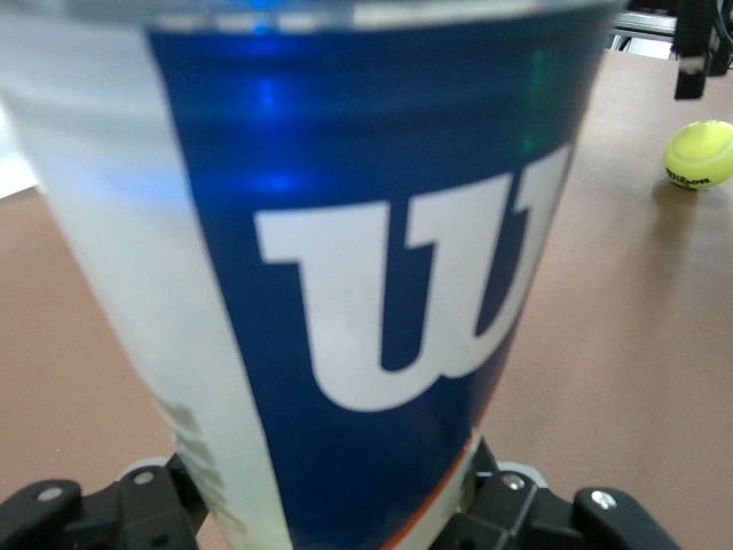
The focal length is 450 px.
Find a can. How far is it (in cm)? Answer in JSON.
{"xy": [304, 194], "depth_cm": 6.4}
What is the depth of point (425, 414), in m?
0.088
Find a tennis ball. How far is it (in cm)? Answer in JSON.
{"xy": [699, 154], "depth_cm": 43.1}
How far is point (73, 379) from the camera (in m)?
0.246
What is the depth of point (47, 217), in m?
0.364
